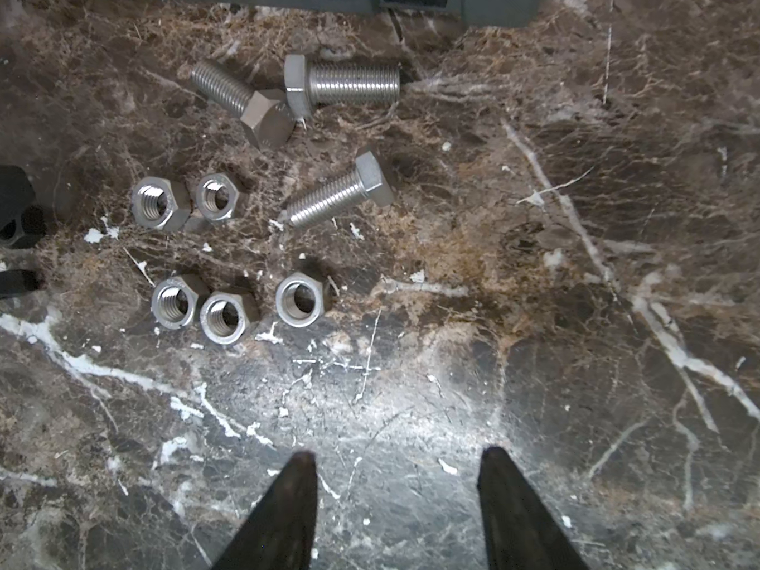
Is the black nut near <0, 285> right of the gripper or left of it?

left

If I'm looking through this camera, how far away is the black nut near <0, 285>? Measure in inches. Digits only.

7.6

